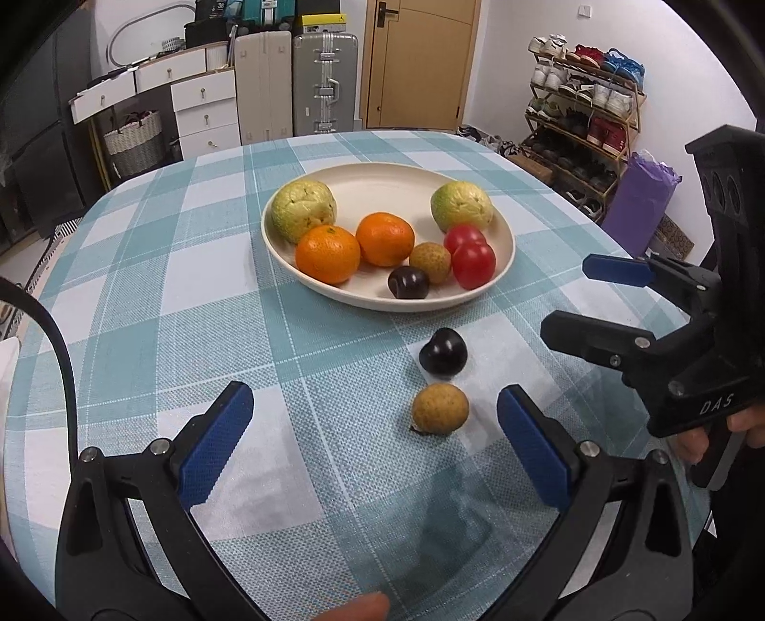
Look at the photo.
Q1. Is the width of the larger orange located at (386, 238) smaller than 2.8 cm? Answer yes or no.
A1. no

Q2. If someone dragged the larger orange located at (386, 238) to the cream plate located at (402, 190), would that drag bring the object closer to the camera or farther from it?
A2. farther

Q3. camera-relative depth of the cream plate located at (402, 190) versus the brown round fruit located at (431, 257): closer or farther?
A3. farther

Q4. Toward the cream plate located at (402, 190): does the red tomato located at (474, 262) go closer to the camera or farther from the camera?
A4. farther

